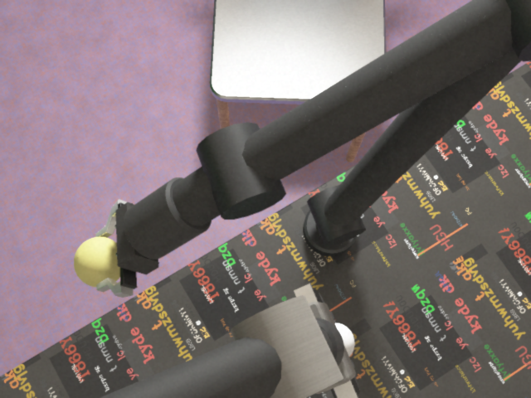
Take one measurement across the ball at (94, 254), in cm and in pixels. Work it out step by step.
Physical size ~ 4.9 cm
Edge pixels: (93, 238), (98, 283)
Apparent size = sqrt((98 - 93)**2 + (283 - 238)**2) = 45 px
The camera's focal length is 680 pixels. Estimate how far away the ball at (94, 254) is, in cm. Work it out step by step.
Depth = focal length * physical size / apparent size = 680 * 4.9 / 45 = 74.0 cm
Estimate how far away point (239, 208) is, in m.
0.635
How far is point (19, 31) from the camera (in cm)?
222.4
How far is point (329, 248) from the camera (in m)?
1.061
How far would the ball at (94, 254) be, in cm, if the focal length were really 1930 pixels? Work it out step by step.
Depth = focal length * physical size / apparent size = 1930 * 4.9 / 45 = 210.2 cm
